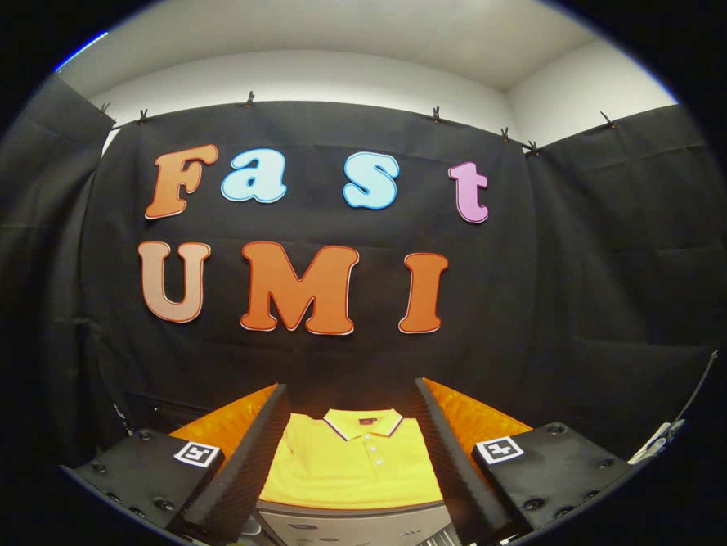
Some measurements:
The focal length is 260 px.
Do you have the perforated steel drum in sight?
No.
Say the depth of point (293, 103).
82.3 centimeters.
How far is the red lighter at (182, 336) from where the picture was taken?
No red lighter in view, so I can't say.
Where along the depth axis is the black cloth wall at (558, 301), counting from the camera?
88.2 centimeters.
